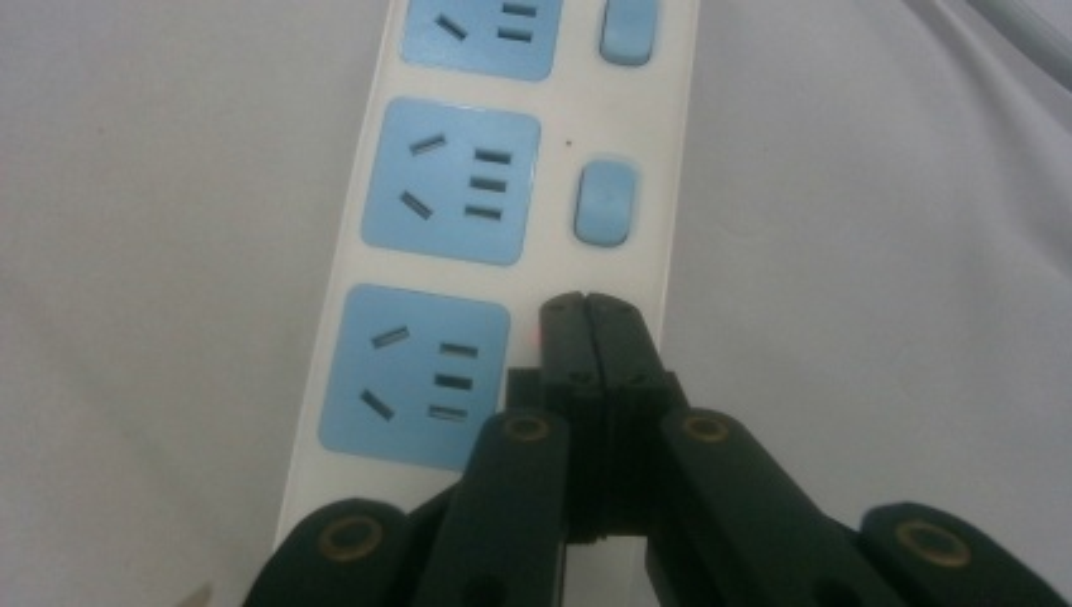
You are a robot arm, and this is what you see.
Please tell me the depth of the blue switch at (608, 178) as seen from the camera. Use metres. 0.116 metres
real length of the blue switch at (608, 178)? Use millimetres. 19 millimetres
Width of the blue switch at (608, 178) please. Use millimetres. 11 millimetres
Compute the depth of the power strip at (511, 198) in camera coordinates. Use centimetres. 11.7 centimetres
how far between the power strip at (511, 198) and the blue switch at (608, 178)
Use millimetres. 21 millimetres
